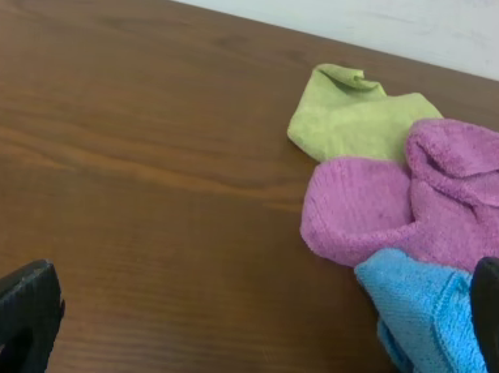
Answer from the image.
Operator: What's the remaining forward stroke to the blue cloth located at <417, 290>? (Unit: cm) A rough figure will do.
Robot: 10 cm
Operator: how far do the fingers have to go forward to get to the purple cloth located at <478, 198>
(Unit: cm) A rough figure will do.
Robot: 21 cm
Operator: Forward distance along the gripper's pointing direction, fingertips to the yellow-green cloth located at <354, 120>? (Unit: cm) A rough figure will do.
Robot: 30 cm
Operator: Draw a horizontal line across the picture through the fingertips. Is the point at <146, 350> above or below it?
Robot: below
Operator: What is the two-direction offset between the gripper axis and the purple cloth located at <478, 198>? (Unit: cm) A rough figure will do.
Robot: right 17 cm / down 11 cm
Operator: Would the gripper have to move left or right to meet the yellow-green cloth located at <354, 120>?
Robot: right
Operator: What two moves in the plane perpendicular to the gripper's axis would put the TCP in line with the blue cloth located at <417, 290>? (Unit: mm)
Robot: right 85 mm / down 99 mm
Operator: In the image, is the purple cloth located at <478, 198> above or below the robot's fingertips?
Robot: above
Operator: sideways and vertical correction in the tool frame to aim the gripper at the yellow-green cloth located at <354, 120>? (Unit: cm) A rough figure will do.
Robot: right 9 cm / down 8 cm
